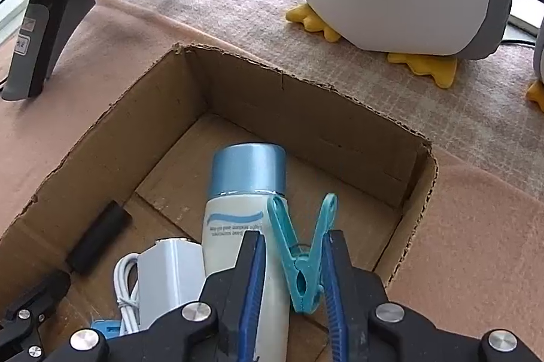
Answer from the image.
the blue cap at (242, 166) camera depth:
0.190 m
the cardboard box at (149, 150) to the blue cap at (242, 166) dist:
0.079 m
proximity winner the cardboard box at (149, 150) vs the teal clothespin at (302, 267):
the teal clothespin
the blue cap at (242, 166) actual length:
0.040 m
